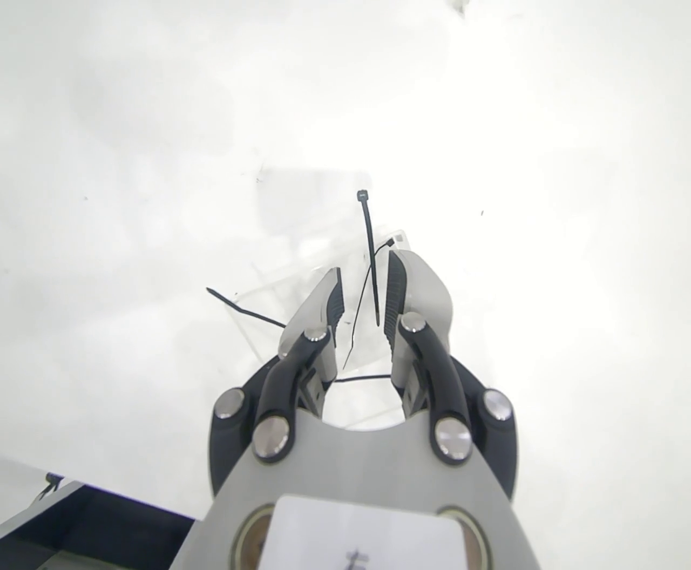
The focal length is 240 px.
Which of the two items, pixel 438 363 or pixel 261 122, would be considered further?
pixel 261 122

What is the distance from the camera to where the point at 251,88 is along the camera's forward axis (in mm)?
131

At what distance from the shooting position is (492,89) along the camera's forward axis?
13.5 cm

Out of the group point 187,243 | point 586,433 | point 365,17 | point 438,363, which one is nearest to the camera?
point 438,363

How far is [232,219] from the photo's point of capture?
147 millimetres

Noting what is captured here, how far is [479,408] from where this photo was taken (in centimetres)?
6.7

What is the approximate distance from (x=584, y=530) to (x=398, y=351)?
1.059 feet

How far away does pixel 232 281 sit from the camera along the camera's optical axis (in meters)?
0.16

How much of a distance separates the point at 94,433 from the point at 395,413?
0.754 ft

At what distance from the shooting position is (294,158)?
0.14m

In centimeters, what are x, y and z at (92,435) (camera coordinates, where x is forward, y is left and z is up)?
(18.2, 20.9, -12.9)

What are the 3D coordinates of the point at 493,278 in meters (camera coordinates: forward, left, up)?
(0.162, -0.086, -0.008)

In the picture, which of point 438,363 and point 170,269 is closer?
point 438,363

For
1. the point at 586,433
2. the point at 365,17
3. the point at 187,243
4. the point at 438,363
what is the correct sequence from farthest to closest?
the point at 586,433
the point at 187,243
the point at 365,17
the point at 438,363

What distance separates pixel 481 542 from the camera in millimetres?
45

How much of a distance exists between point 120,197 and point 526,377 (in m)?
0.29

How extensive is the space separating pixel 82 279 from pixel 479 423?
0.23 m

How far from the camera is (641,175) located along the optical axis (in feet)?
0.48

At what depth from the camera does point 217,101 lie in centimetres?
13.2

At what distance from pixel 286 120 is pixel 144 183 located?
9.0 cm

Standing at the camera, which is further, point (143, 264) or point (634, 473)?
point (634, 473)

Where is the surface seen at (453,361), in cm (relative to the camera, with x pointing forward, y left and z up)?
(8.1, -2.9, -3.2)

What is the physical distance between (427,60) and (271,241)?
135 millimetres
